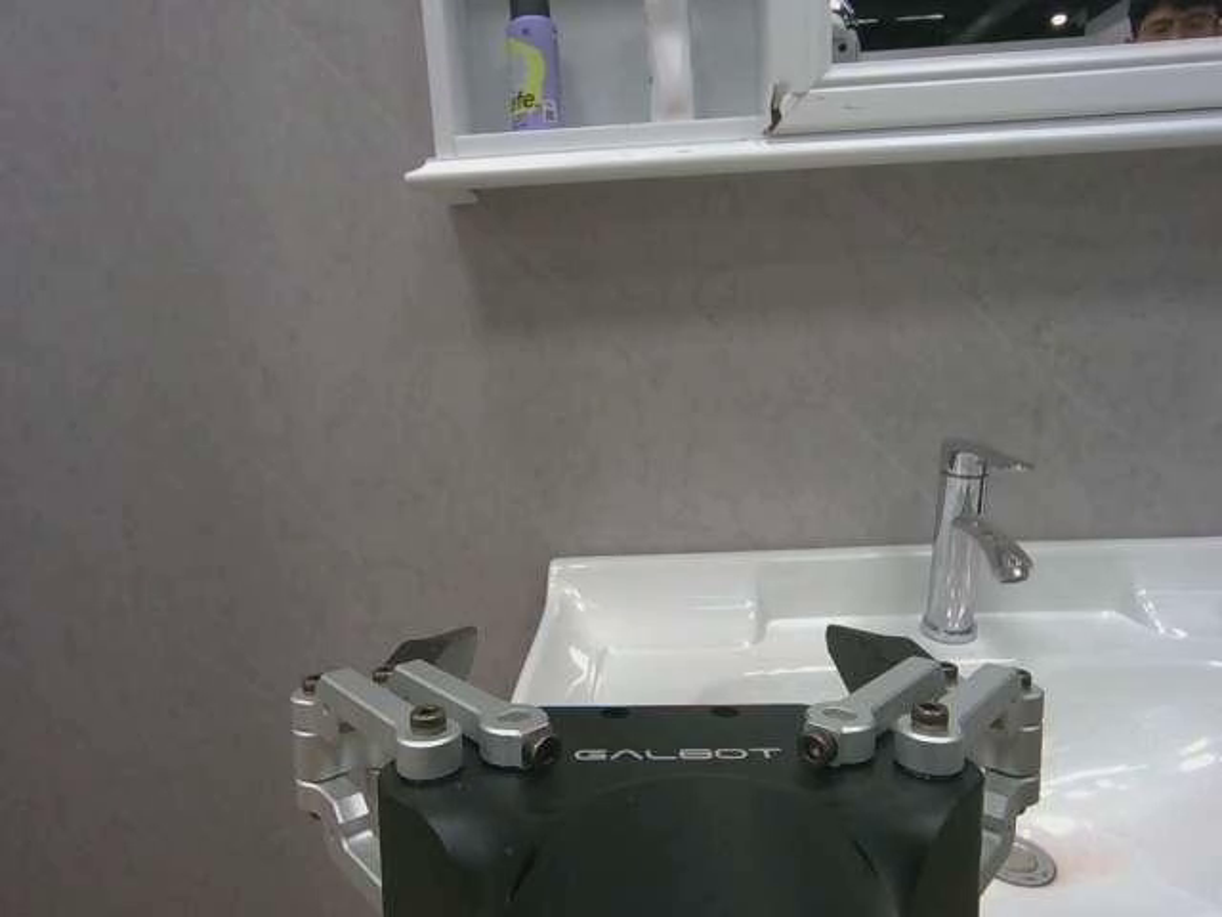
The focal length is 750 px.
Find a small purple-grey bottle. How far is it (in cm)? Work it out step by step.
Pixel: (537, 109)
Edges: (511, 65), (558, 64)
Size in the image = √((558 - 511)² + (65 - 64)²) = 47 px
True size ≈ 4.0 cm
Distance = focal length × true size / size in the image = 750 × 4.0 / 47 = 63.8 cm
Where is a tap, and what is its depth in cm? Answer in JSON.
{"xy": [961, 530], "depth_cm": 67.3}
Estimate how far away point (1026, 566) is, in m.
0.582
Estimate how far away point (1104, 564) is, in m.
0.738
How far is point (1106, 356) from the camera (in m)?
0.718
